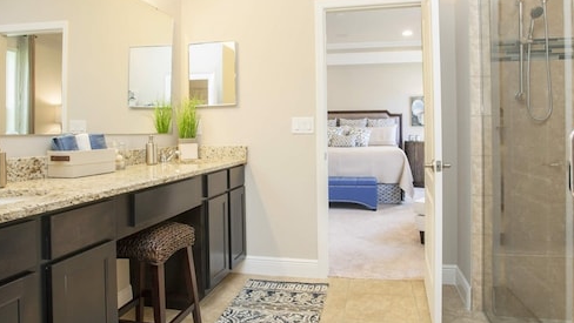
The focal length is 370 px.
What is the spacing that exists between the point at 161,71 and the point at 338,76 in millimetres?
5618

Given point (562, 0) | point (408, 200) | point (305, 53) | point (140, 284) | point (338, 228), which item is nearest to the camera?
point (562, 0)

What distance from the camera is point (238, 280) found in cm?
281

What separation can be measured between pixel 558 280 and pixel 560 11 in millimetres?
1295

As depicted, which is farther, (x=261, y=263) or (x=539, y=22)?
(x=261, y=263)

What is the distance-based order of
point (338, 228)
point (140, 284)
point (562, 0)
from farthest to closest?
point (338, 228) → point (140, 284) → point (562, 0)

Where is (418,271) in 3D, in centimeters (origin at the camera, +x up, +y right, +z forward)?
(-87, 104, 286)

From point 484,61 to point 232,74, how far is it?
1778mm

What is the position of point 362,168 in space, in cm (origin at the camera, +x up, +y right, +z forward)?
(-10, 111, 535)

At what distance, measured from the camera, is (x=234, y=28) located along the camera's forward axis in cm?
296

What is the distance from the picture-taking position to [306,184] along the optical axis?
2.84m

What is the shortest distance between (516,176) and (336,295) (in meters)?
1.35

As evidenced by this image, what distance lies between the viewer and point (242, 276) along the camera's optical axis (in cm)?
288

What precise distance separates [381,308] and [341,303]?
255 millimetres

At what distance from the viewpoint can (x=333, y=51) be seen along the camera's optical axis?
24.0 feet

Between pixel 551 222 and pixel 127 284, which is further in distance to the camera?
pixel 127 284

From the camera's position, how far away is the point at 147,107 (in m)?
2.67

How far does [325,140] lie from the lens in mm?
2824

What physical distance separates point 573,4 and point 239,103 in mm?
2149

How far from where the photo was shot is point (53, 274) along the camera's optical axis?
1174 millimetres

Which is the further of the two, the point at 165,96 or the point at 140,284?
the point at 165,96

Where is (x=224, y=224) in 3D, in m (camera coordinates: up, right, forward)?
(-0.43, -0.42, 2.55)

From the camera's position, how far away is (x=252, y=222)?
295 cm
